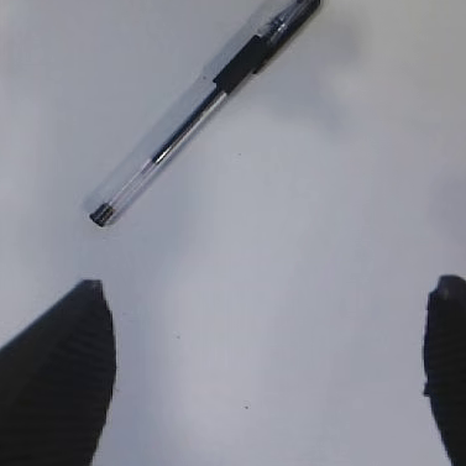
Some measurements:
Q: lateral offset of the pen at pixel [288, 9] from the end effector's fingertips. [mm] No need to be exact. Just the number. Use signs: + is right.
+14

The pen — how far ahead of the fingertips along the approach axis, in mm? No need to be exact. Just the number.
187

In the gripper frame, how far must I translate up or down so I'm aligned with the pen, in mm? No need to be exact. Just the number. Count down as positive.
-24

